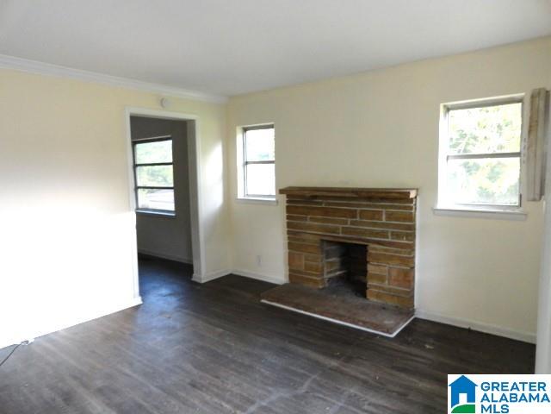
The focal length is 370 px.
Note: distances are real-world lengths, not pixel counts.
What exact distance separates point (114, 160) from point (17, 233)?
43.4 inches

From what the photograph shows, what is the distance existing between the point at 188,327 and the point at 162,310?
21.7 inches

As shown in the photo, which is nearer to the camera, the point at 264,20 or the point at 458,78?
the point at 264,20

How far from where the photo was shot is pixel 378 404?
91.7 inches

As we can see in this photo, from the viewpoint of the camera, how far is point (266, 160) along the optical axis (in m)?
4.85

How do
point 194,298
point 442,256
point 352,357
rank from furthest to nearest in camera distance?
1. point 194,298
2. point 442,256
3. point 352,357

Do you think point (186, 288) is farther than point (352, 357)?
Yes

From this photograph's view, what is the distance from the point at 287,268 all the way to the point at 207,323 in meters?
1.35

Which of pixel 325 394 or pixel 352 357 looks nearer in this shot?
pixel 325 394

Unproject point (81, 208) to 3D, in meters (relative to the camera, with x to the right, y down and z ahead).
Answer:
(-1.89, 0.01, 3.63)

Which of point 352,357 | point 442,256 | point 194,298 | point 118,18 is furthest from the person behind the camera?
point 194,298

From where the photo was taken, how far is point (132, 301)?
4066mm

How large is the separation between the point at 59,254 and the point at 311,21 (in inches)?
117

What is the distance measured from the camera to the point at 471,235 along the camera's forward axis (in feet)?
10.7

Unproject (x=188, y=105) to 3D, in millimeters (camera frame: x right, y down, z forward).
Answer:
(-1064, -1244, 4582)

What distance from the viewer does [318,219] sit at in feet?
13.7

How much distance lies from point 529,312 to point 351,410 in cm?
182

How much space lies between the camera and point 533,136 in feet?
5.29

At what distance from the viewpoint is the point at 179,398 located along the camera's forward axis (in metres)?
2.44

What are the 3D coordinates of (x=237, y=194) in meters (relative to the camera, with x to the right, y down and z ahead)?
(-0.52, -0.17, 5.11)

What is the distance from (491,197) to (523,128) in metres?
0.61

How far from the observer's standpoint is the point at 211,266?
4992 mm

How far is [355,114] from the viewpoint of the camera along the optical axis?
3.87 m
